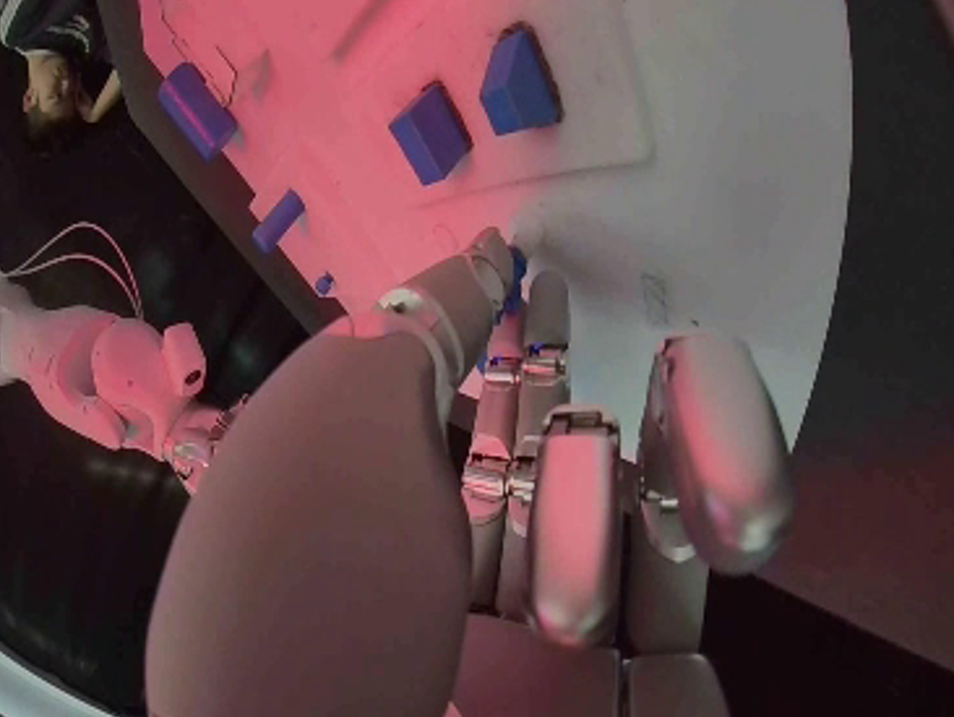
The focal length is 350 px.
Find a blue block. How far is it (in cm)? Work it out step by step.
Pixel: (431, 131)
Endpoints: (412, 101), (452, 169)
Size in the image = sqrt((452 - 412)^2 + (169 - 101)^2) = 79 px
Real size ≈ 2.2 cm
Distance from the camera = focal length * real size / size in the image = 350 * 2.2 / 79 = 9.7 cm
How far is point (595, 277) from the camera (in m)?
0.124
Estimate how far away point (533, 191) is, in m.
0.115
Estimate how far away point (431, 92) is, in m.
0.097
